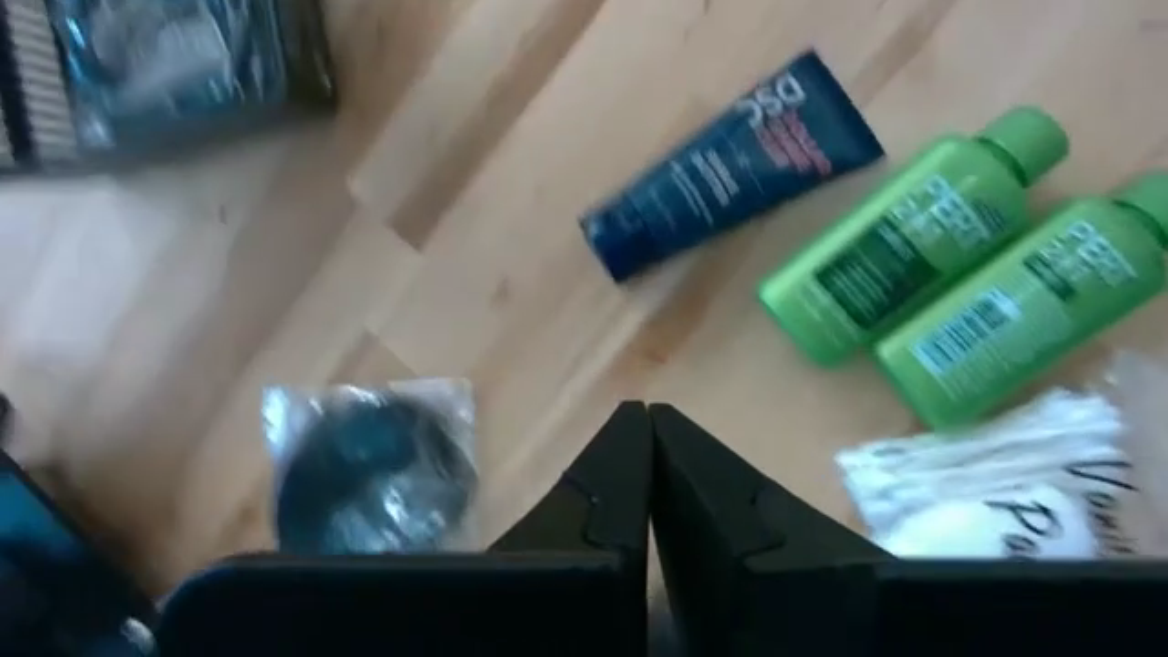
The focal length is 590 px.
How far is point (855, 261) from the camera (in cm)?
18.9
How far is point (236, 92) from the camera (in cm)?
23.0
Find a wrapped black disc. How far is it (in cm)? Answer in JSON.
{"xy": [375, 464], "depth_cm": 24.7}
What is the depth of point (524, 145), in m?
0.230
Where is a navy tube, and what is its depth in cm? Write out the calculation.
Pixel: (730, 166)
Edge pixels: (602, 263), (848, 99)
Size in the image = sqrt((848 - 602)^2 + (263 - 99)^2) = 296 px
Physical size: about 10.3 cm
Distance from the camera = focal length * physical size / size in the image = 590 * 10.3 / 296 = 20.5 cm
